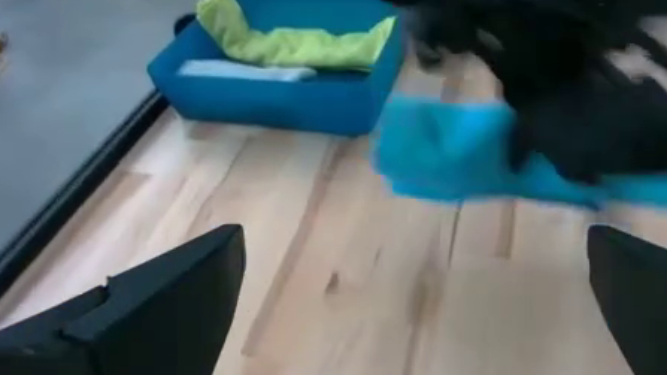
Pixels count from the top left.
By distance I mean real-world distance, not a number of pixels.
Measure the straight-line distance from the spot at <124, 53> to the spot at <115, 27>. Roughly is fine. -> 33 cm
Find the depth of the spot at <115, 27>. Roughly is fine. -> 274 cm
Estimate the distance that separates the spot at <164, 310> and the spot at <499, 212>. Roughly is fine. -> 34 cm
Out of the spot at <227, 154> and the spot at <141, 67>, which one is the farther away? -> The spot at <141, 67>
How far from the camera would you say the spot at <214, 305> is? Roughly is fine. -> 9 cm
